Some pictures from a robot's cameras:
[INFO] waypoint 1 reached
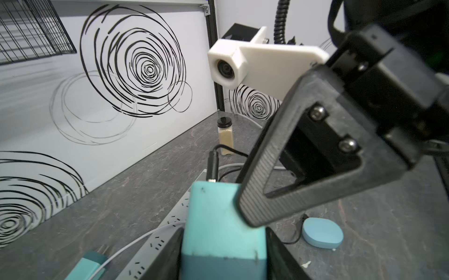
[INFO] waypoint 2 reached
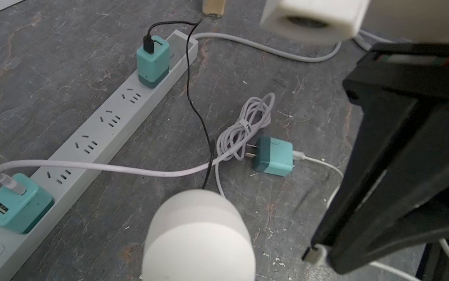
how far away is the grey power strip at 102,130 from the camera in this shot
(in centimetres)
26.3 cm
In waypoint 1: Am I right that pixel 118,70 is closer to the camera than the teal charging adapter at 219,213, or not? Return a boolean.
false
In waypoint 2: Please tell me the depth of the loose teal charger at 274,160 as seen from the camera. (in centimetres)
29.6 cm
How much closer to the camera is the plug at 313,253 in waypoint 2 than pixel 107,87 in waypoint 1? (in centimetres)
33.6 cm
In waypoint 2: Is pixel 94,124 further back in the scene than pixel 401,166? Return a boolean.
true
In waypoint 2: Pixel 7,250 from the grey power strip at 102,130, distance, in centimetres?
14.5 cm
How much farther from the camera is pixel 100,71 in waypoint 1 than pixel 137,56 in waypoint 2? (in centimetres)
15.9 cm
